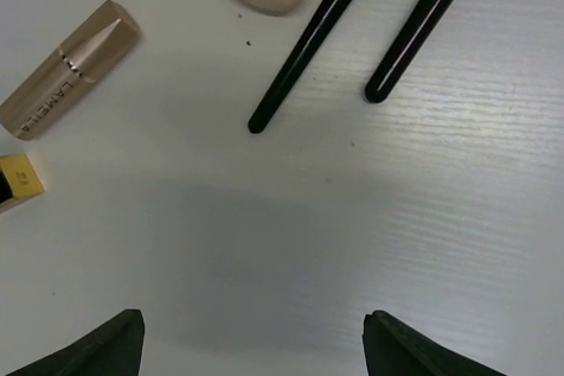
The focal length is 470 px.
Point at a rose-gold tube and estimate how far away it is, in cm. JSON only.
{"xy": [98, 44], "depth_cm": 20.7}
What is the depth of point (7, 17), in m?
0.227
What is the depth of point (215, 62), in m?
0.217
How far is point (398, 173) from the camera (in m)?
0.217
